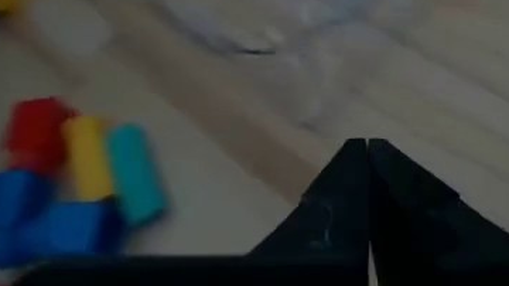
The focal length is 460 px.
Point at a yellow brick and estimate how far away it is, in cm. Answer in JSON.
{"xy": [84, 128], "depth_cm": 33.8}
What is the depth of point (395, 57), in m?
0.346
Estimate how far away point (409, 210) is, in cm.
7.0
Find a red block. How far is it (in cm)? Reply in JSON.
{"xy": [33, 139], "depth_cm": 32.4}
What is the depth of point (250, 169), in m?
0.316
